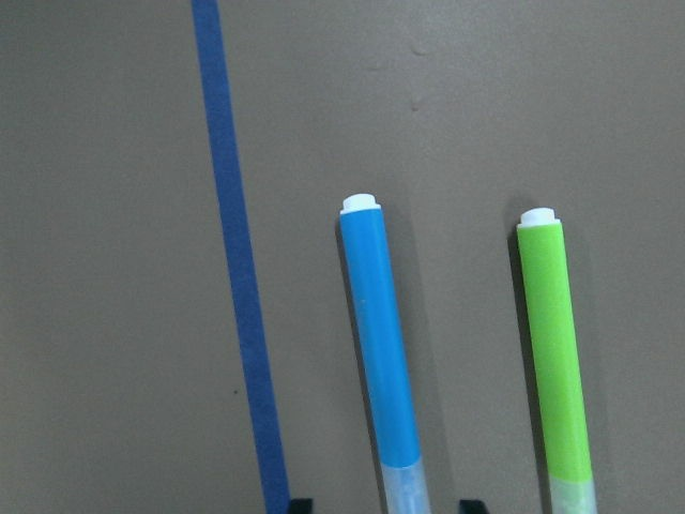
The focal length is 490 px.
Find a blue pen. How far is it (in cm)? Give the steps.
Pixel: (362, 227)
Endpoints: (362, 358), (404, 352)
Apparent size = sqrt((404 - 362)**2 + (358 - 352)**2) = 42 px
Physical size ~ 1.5 cm
Depth = focal length * physical size / apparent size = 490 * 1.5 / 42 = 17.5 cm
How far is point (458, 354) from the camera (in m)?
0.186
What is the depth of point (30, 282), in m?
0.186
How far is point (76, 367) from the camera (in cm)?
18.6
